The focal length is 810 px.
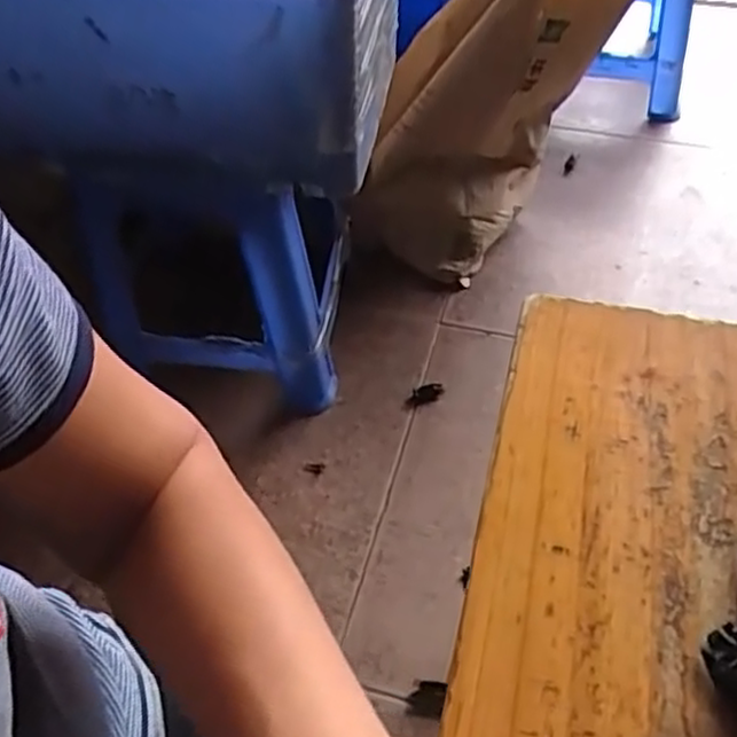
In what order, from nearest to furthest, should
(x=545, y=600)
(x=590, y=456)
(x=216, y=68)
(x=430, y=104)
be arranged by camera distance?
(x=545, y=600)
(x=590, y=456)
(x=216, y=68)
(x=430, y=104)

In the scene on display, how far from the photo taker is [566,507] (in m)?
0.327

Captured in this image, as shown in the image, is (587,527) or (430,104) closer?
(587,527)

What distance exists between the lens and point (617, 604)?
0.302 metres

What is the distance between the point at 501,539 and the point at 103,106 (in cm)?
70.6

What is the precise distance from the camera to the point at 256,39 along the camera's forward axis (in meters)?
0.746

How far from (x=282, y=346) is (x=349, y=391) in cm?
20.3

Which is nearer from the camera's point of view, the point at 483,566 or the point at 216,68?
the point at 483,566

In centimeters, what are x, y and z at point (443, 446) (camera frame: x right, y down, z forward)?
(11.3, 11.7, 122.8)

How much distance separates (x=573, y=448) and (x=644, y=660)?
88 millimetres

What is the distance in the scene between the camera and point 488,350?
1.342 m

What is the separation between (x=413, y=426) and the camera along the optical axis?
1275 millimetres

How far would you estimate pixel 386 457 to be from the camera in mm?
1205

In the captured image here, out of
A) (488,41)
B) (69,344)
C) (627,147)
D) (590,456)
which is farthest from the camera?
(627,147)

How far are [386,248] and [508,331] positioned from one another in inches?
10.94

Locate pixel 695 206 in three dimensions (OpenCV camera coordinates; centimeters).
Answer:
(63.3, -31.3, 153.9)

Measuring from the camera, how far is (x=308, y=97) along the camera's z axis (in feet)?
2.649

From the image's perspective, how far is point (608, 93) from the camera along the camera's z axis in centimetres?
170.6

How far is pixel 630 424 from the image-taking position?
348 mm

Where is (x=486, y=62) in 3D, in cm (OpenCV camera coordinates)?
(18.6, -48.1, 124.0)

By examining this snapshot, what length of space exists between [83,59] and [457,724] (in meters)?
0.722

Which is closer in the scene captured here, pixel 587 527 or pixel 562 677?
pixel 562 677

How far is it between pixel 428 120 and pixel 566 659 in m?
1.196
